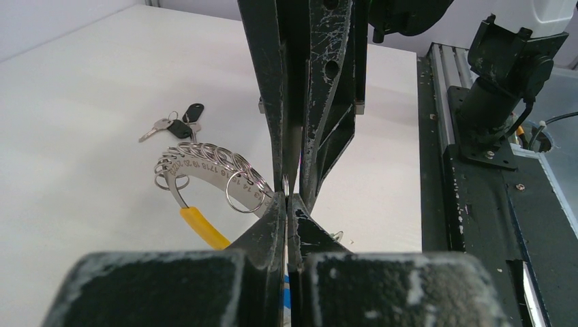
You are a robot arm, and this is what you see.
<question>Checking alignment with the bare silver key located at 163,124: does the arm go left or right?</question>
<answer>Left.</answer>
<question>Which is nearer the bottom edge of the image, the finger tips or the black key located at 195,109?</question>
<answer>The finger tips.</answer>
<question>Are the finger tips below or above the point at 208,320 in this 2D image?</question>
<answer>Above.</answer>
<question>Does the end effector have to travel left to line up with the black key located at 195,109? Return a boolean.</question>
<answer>True</answer>
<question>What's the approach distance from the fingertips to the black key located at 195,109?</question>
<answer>~256 mm.</answer>
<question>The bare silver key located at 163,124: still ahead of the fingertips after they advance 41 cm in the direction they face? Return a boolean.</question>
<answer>False</answer>
